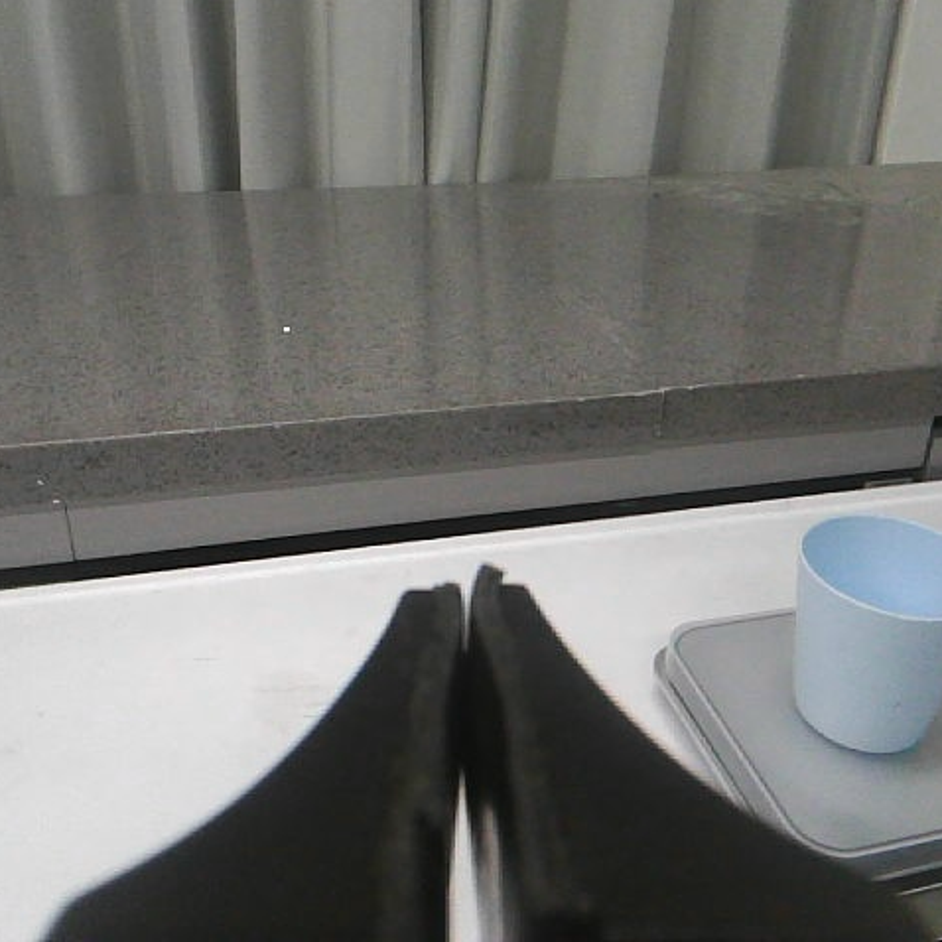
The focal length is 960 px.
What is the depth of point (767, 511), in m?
0.67
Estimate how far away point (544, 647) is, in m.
0.10
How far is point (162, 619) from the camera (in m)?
0.56
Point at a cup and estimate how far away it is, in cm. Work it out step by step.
Pixel: (858, 684)
Opposite edges: (878, 751), (901, 519)
Apparent size = sqrt((901 - 878)**2 + (751 - 519)**2) = 233 px
Actual size ~ 9.9 cm
Depth = focal length * actual size / apparent size = 960 * 9.9 / 233 = 40.8 cm
